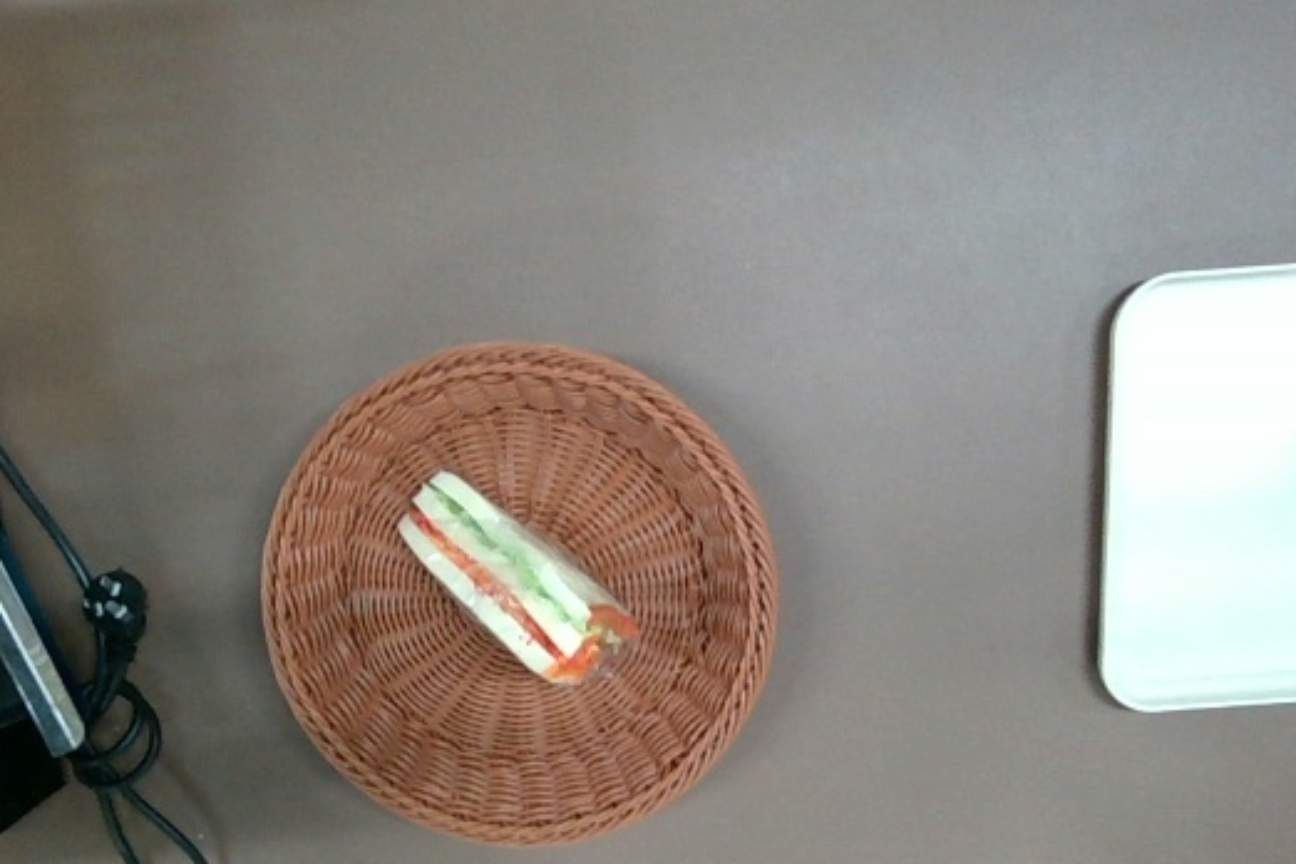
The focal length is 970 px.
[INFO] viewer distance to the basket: 58.7 cm
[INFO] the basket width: 29.1 cm
